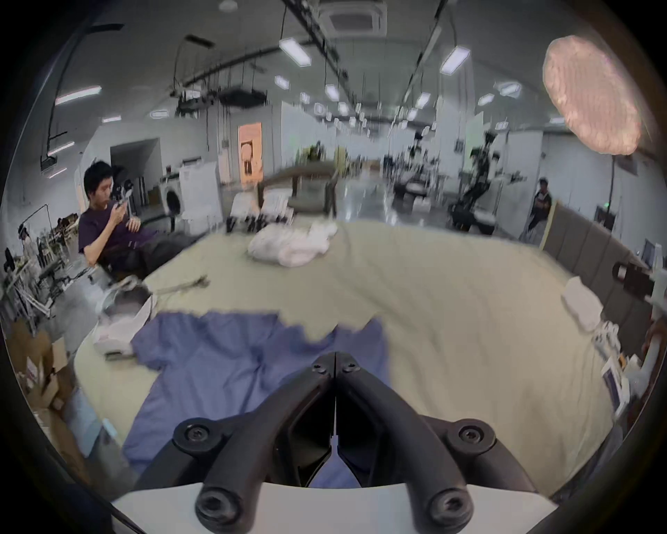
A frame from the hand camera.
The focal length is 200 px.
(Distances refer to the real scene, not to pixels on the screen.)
I'm wondering how far the spot at (246,305) is from the spot at (251,229).
I'd say 53.2cm.

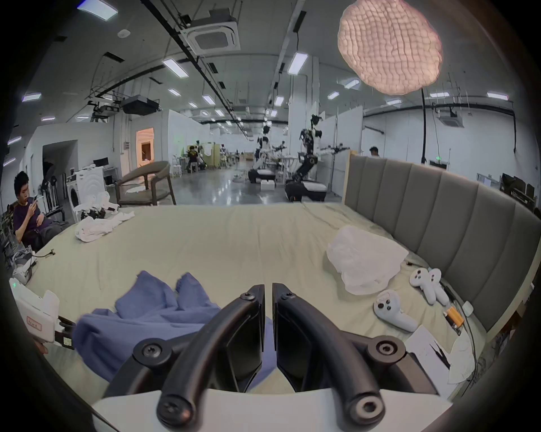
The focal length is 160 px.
I'm wondering how far the spot at (255,169) is from the spot at (322,181).
I'd say 174.9cm.

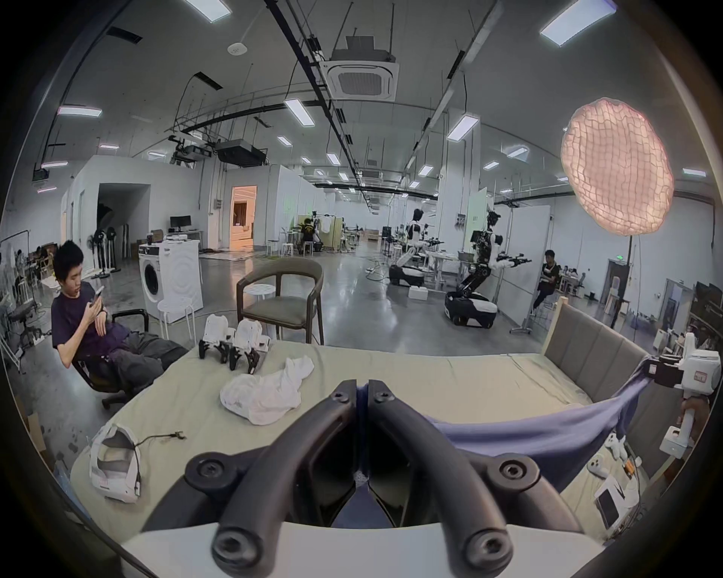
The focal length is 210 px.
I'm wondering how far the spot at (482,144) is from the spot at (277,247).
I'd say 737.0cm.

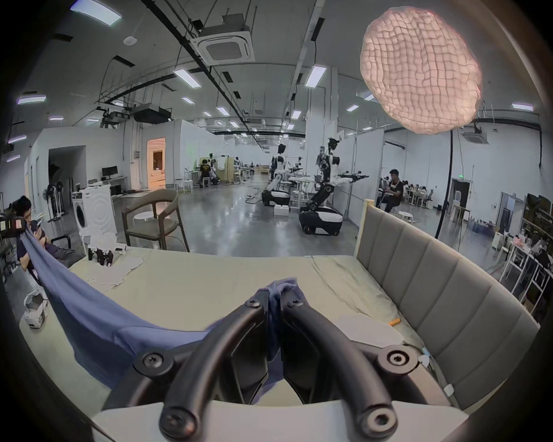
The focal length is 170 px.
I'm wondering how far the spot at (325,81) is from the spot at (179,294).
I'd say 703.6cm.

